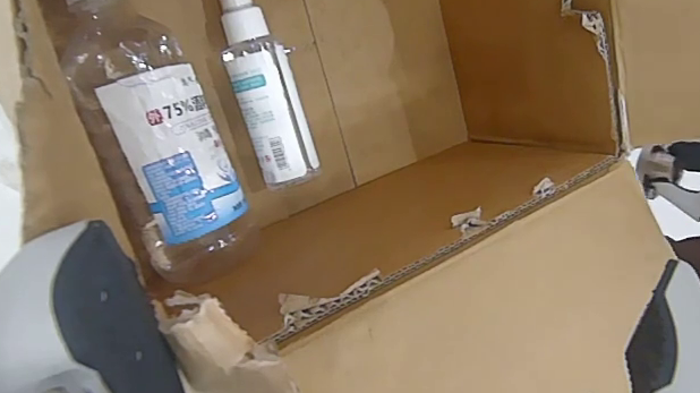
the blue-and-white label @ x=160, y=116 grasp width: 4.9 centimeters
